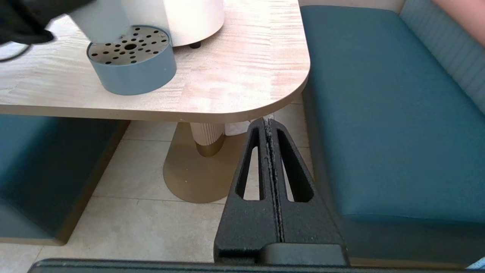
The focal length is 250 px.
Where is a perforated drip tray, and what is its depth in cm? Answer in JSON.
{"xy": [138, 46], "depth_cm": 36.8}
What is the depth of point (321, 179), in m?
0.779
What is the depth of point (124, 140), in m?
1.282
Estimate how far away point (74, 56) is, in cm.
43.5
